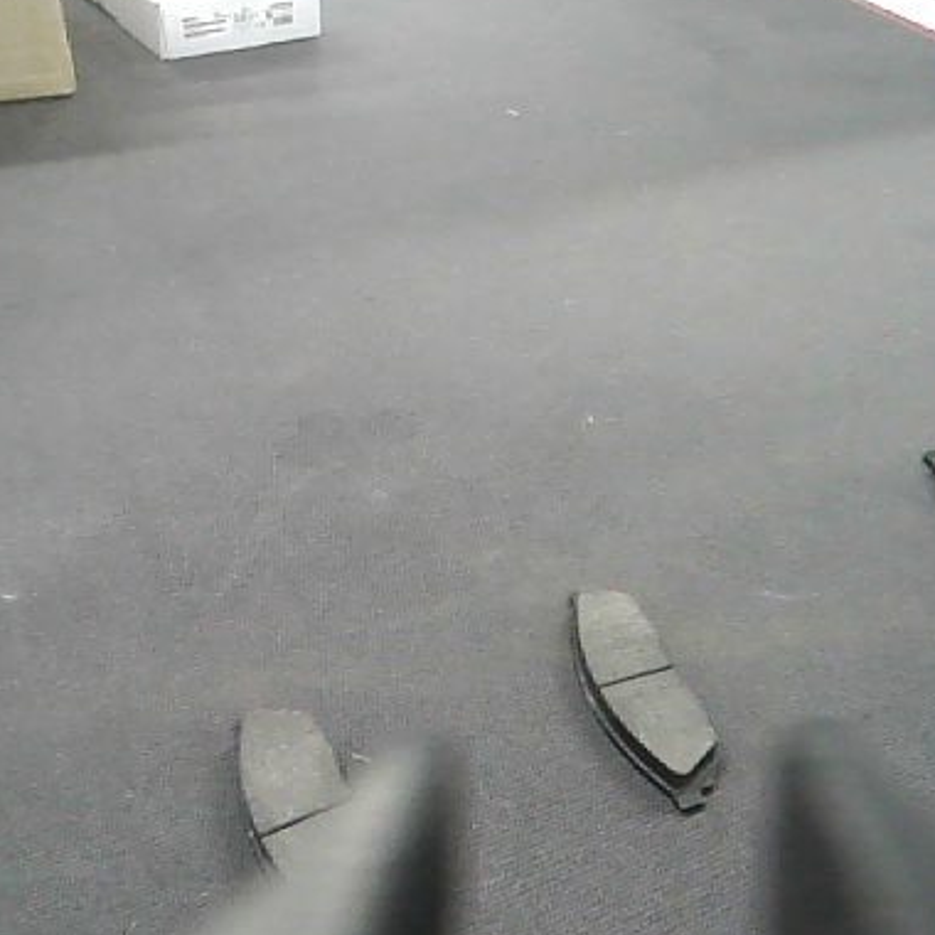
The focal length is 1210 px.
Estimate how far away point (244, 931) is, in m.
0.087
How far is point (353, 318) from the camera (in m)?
0.683
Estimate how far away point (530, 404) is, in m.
0.626
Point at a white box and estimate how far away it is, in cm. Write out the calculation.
Pixel: (190, 11)
Opposite edges: (107, 11), (318, 11)
Apparent size = 318 − 107 = 211 px
Actual size ≈ 17.4 cm
Distance from the camera = focal length × actual size ÷ apparent size = 1210 × 17.4 ÷ 211 = 99.8 cm
